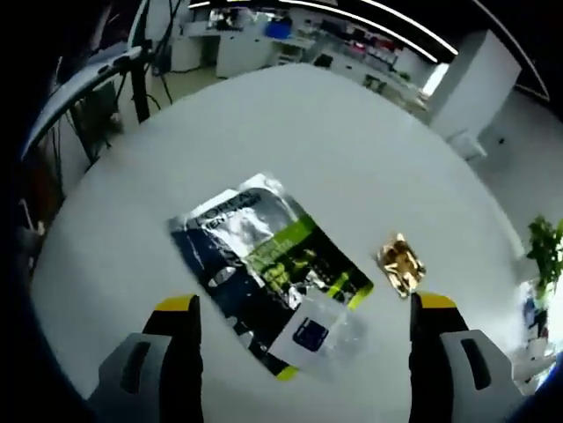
Operator: If you measured straight from the small gold packet @ (401,263) to point (347,299) with a ruler, what would you get in inches? Number only.
Robot: 3.4
Operator: Report the depth value at the small gold packet @ (401,263). Use inches. Number only.
Robot: 7.4
Operator: So how far is the flat foil sachet @ (264,260) from point (167,139) in inches? Number only.
Robot: 8.3
Operator: Point (167,139) and point (242,278): which one is nearer to the camera?
Robot: point (242,278)
Operator: need distance point (242,278) to point (193,157)
Use inches. Number only.
Robot: 6.0
Operator: farther from camera: point (193,157) or the flat foil sachet @ (264,260)?
Robot: point (193,157)
Operator: Which is at less depth: point (356,121) or point (445,123)?
Robot: point (356,121)
